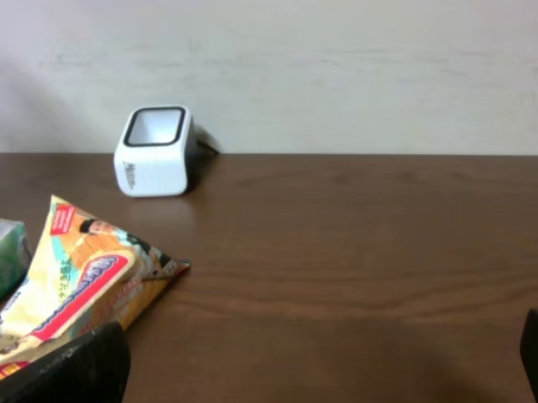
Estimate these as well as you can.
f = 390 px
the cream snack packet @ (100, 273) forward separation from the gripper tips along the tool axis ... 16.6 centimetres
the cream snack packet @ (100, 273) offset left or right of the gripper ... 16.2 centimetres left
